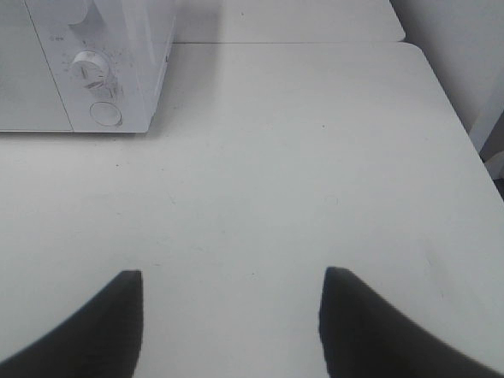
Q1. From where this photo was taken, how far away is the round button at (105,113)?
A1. 50.8cm, roughly.

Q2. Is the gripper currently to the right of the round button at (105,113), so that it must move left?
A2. Yes.

